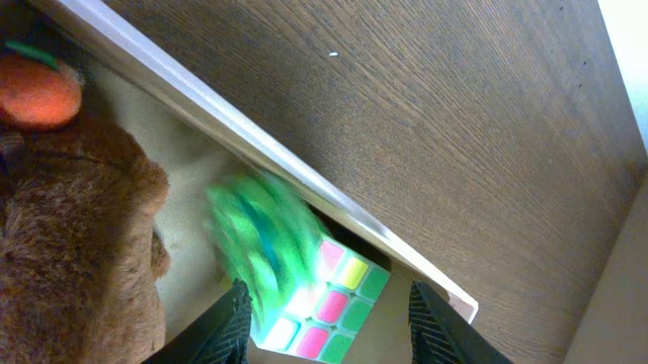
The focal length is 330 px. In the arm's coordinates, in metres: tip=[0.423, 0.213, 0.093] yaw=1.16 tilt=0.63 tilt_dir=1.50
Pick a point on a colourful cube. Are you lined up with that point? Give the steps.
Colourful cube: at (322, 316)
Spot straight below the gripper: (247, 236)
Gap right in the image ≈ 0.029 m
Gap up in the image ≈ -0.042 m
Image right, in the arm's axes = (cos(yaw), sin(yaw)) = (cos(1.16), sin(1.16)) = (0.399, 0.917)
Image up, in the arm's axes = (-sin(yaw), cos(yaw)) = (-0.917, 0.399)
Move = gap right × image right + gap up × image up = 0.029 × (0.399, 0.917) + (-0.042) × (-0.917, 0.399) = (0.050, 0.010) m
Goal = tip + move = (0.423, 0.213) + (0.050, 0.010) = (0.473, 0.223) m
Distance to move = √(0.050² + 0.010²) = 0.051 m
Lined up (within 0.02 m)? 0.051 ≥ 0.02, so no
